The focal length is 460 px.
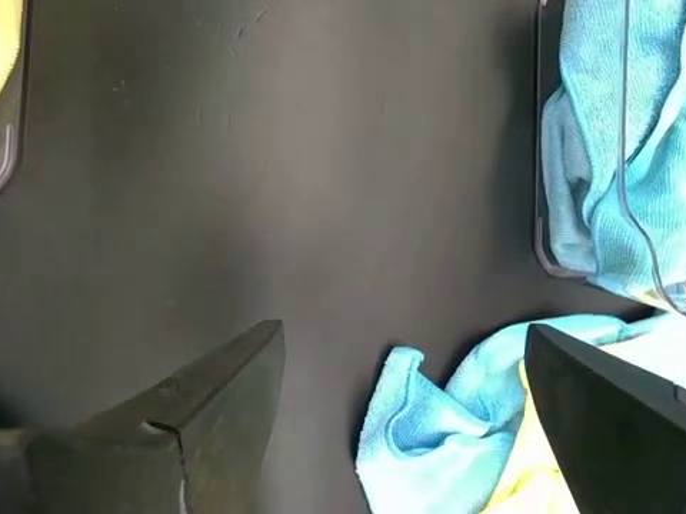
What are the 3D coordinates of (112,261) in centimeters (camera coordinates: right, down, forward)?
(-12.4, 0.3, 25.4)

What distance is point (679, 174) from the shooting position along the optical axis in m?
0.24

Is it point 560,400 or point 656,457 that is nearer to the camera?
point 656,457

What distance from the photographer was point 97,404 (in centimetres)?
25.4

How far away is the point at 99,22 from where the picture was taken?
0.822ft

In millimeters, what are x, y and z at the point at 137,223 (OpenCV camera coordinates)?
(-111, -18, 257)

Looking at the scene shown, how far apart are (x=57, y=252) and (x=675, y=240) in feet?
1.07

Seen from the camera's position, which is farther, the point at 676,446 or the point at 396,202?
the point at 396,202

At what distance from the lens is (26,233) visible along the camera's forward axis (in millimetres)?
245

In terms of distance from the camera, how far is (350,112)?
0.923 feet

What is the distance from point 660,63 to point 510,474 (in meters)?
0.26

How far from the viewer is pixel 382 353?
0.951 ft

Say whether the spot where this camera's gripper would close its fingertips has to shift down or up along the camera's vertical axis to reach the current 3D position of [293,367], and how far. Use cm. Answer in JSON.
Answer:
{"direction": "down", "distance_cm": 4.7}

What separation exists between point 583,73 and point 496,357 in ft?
0.60

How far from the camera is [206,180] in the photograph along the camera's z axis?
0.866ft

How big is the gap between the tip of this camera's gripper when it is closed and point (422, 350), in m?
0.20

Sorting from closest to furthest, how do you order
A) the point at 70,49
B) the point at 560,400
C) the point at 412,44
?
the point at 560,400, the point at 70,49, the point at 412,44

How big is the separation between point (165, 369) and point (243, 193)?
108 mm

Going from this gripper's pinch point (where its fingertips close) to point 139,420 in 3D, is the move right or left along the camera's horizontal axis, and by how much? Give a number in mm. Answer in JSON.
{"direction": "left", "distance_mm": 43}

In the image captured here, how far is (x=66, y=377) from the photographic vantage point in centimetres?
25.1

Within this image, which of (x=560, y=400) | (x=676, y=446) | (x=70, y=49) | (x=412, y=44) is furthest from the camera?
(x=412, y=44)

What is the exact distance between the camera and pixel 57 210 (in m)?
0.25

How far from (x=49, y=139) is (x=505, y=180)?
26.9 centimetres

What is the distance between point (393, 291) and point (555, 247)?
0.360ft

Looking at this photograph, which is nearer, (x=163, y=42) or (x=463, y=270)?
(x=163, y=42)

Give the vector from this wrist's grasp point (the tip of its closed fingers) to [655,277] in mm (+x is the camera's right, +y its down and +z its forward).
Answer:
(133, -9, 104)

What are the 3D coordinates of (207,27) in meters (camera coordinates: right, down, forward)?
(-0.075, -0.129, 0.262)
